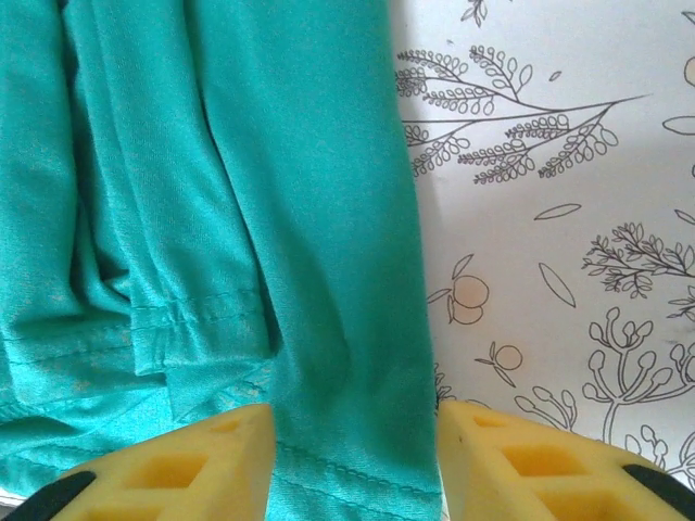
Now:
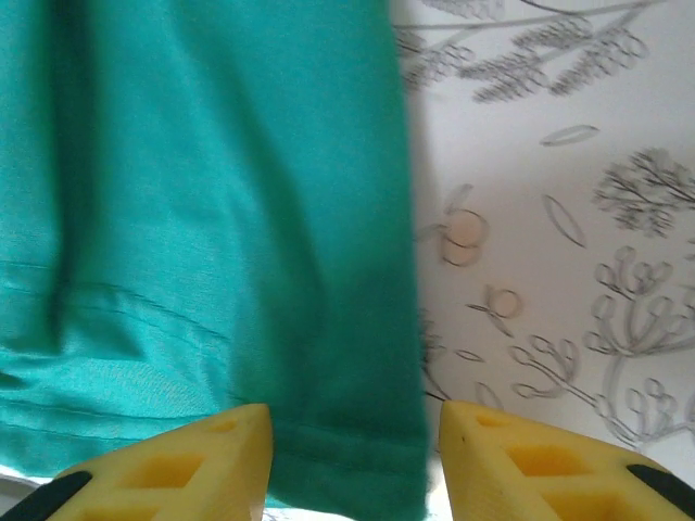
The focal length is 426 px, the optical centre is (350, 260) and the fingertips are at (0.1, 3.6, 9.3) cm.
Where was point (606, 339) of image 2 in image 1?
[601, 389]
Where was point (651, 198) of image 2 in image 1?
[632, 264]
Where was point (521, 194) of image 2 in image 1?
[519, 263]
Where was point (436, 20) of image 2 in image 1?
[437, 115]
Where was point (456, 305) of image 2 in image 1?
[465, 359]
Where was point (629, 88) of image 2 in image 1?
[605, 171]
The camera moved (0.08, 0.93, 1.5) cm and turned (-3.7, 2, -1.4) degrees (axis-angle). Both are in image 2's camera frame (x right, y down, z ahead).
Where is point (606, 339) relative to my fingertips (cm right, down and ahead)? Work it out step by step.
Same point in image 1: (601, 389)
Lens distortion: small
With the camera's turn undone = (601, 389) rotated by (3.7, -2, 1.4) degrees = (574, 363)
Parallax in x = 574 - 606 = -32 px
Pixels from centre = 574 - 350 = 224 px
Depth = (focal length * move right - pixels from centre * move ahead) / parallax = (426 * 0.08 - 224 * 1.5) / (-32) = (34.08 - 336) / (-32) = -301.92 / (-32) = 9.4 cm
Right of the camera = (x - centre x) * depth / focal length = (606 - 350) * 9.4 / 426 = 5.6 cm
Down from the camera = (y - centre y) * depth / focal length = (339 - 260) * 9.4 / 426 = 1.7 cm
From the fingertips = (right, down, depth) - fingertips = (5.6, 1.7, 9.4) - (0.1, 3.6, 9.3) = (5.5, -1.9, 0.1) cm
If I closed now, would that point be between the fingertips? no
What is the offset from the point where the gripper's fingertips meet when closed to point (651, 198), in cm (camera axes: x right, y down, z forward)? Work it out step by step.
Same point in image 1: (632, 264)
Lens distortion: small
With the camera's turn undone = (632, 264) rotated by (3.7, -2, 1.4) degrees = (611, 243)
Parallax in y = 243 - 198 = 45 px
Pixels from centre = 243 - 260 = -17 px
Depth = (focal length * move down - pixels from centre * move ahead) / parallax = (426 * 0.93 - (-17) * 1.5) / 45 = (396.18 - (-25.5)) / 45 = 421.68 / 45 = 9.4 cm
Right of the camera = (x - centre x) * depth / focal length = (651 - 350) * 9.4 / 426 = 6.6 cm
Down from the camera = (y - centre y) * depth / focal length = (198 - 260) * 9.4 / 426 = -1.4 cm
From the fingertips = (right, down, depth) - fingertips = (6.6, -1.4, 9.4) - (0.1, 3.6, 9.3) = (6.5, -5.0, 0.1) cm
If I closed now, would that point be between the fingertips? no
